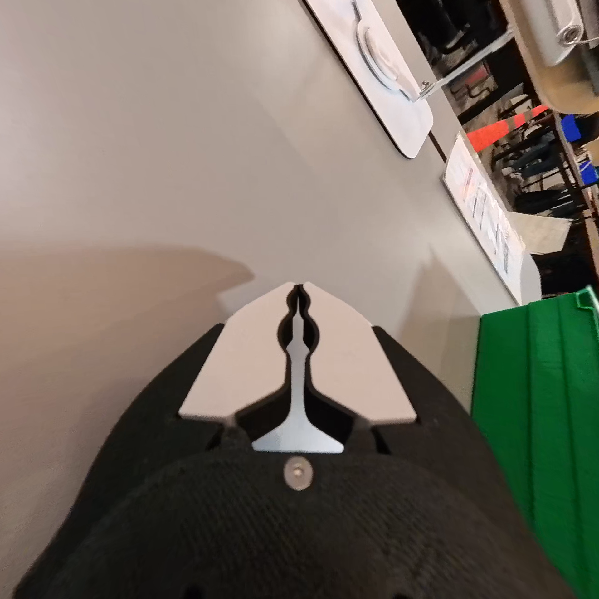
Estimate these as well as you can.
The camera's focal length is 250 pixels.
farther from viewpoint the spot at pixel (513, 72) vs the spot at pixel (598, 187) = the spot at pixel (598, 187)
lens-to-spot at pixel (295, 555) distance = 4 centimetres
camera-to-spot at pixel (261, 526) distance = 4 centimetres
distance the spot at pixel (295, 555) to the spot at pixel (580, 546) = 25 centimetres
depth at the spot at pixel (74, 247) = 11 centimetres
